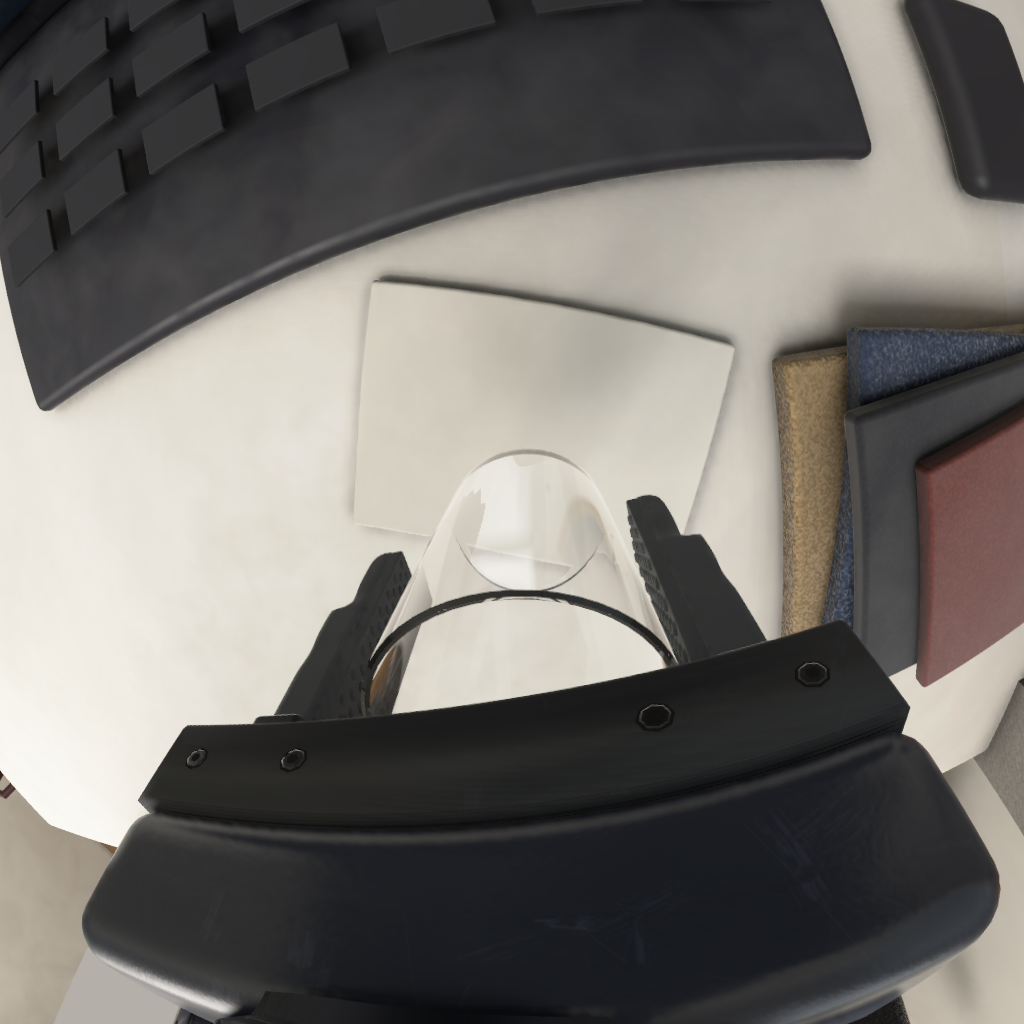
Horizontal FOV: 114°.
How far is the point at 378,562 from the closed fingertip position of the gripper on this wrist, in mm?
42

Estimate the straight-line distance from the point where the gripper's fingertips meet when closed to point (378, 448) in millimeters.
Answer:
130

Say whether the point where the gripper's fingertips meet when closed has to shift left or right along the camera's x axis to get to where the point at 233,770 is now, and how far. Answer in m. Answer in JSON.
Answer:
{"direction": "left", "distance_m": 0.044}

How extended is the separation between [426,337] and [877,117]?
0.283m

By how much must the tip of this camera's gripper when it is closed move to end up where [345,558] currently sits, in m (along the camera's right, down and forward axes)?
(-0.100, 0.015, 0.136)

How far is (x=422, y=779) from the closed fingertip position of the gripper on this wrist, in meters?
0.102

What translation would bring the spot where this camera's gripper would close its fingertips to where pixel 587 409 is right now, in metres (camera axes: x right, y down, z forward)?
(0.034, -0.062, 0.088)

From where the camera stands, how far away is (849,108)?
160 mm

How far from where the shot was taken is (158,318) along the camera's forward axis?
0.713 ft

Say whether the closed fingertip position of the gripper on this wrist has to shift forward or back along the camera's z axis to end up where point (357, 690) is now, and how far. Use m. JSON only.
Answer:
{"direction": "back", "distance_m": 0.049}

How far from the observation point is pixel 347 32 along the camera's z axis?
159mm

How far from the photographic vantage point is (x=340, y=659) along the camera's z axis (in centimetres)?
10.9

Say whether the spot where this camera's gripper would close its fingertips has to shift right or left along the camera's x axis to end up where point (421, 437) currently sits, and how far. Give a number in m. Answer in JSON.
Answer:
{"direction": "left", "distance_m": 0.047}

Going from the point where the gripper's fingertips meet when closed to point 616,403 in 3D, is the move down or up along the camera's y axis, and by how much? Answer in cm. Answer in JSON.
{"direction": "up", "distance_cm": 6.5}

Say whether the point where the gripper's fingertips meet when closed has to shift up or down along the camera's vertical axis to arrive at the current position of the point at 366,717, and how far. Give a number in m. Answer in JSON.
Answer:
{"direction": "down", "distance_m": 0.018}

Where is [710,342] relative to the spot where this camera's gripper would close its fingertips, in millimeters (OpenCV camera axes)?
(94, -95, 71)

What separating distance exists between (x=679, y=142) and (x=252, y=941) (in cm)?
27.5

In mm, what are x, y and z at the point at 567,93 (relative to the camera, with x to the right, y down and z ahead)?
(24, -184, 173)

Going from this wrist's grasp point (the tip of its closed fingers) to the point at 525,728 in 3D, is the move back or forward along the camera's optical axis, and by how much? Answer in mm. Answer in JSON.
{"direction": "back", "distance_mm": 94}

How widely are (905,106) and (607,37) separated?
18.2cm
